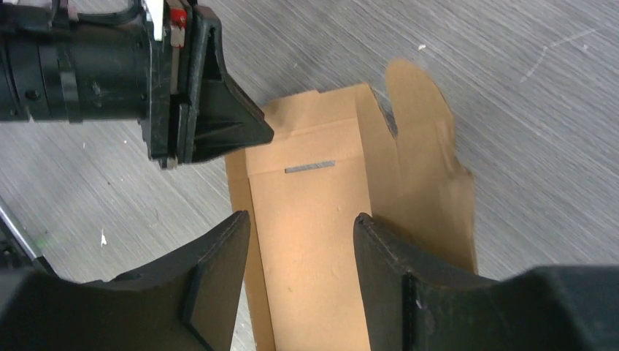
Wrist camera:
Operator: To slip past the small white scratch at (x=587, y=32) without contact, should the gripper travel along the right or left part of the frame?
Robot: Left
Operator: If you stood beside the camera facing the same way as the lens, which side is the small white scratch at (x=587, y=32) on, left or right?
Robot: Right
